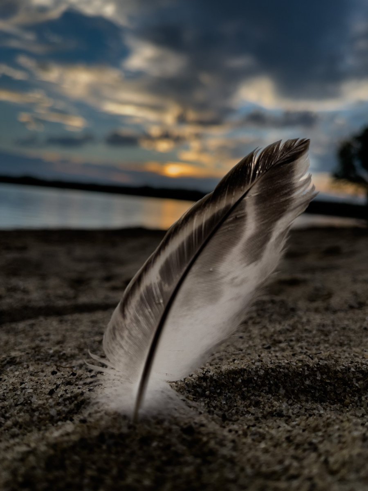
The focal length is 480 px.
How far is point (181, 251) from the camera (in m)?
0.132
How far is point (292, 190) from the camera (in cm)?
13.3
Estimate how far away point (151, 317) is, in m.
0.132
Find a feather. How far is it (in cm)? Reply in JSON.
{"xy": [203, 277], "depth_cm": 13.3}
